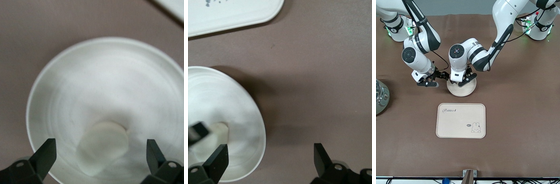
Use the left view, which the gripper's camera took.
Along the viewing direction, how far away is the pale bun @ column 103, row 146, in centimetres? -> 19.2 centimetres.
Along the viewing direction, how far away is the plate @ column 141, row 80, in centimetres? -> 18.0 centimetres.
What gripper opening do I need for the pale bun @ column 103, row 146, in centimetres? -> 5.1 centimetres.
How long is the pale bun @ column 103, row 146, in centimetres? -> 7.4 centimetres.
